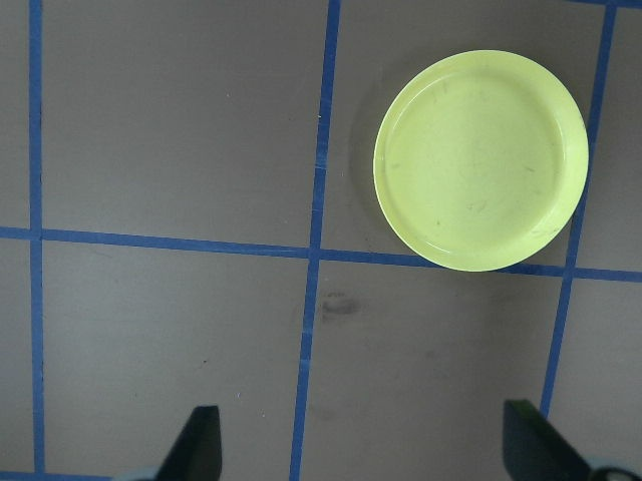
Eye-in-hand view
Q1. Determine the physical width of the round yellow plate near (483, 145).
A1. I'd say 18.4 centimeters.

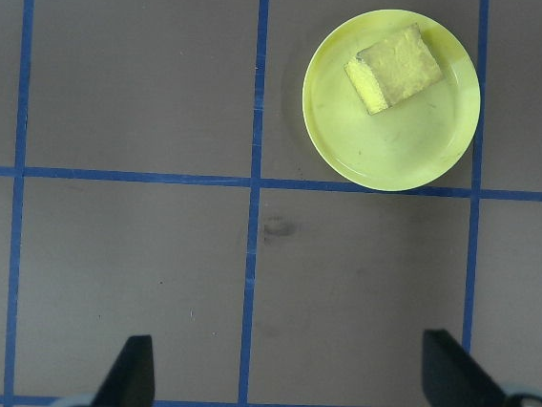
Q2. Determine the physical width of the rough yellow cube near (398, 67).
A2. I'd say 7.6 centimeters.

